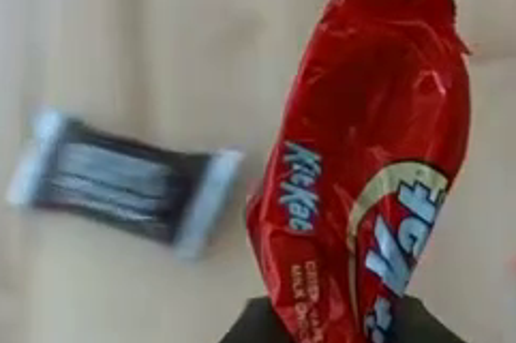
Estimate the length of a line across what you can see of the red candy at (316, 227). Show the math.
True size ≈ 2.4 cm
Opposite edges: (249, 214), (419, 248)
Size in the image = sqrt((419 - 249)^2 + (248 - 214)^2) = 173 px
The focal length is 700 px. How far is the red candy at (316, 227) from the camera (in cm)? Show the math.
Distance from the camera = focal length * true size / size in the image = 700 * 2.4 / 173 = 9.7 cm
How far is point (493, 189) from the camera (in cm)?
17.0
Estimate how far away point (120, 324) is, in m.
0.198
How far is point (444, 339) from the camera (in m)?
0.090
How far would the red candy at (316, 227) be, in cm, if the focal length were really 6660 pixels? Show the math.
Distance from the camera = focal length * true size / size in the image = 6660 * 2.4 / 173 = 92.4 cm
